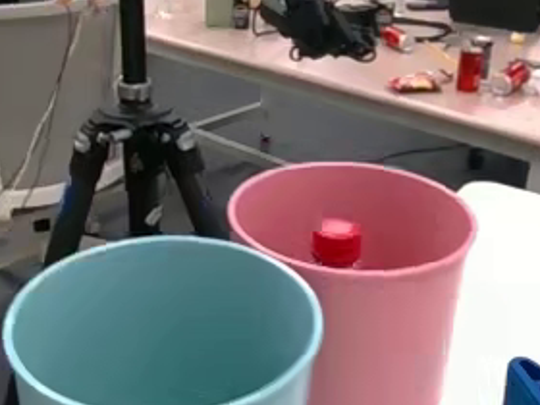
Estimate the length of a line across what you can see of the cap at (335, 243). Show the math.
Physical span ~ 3.2 cm
Edge pixels: (313, 243), (361, 243)
Apparent span = 361 - 313 = 48 px
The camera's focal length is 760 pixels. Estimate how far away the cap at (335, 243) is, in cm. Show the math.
Depth = focal length * physical span / apparent span = 760 * 3.2 / 48 = 50.7 cm
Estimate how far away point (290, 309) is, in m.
0.430
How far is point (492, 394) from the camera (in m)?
0.670
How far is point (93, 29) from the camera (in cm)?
199.7
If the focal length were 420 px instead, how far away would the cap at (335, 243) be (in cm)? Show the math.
Depth = focal length * physical span / apparent span = 420 * 3.2 / 48 = 28.0 cm
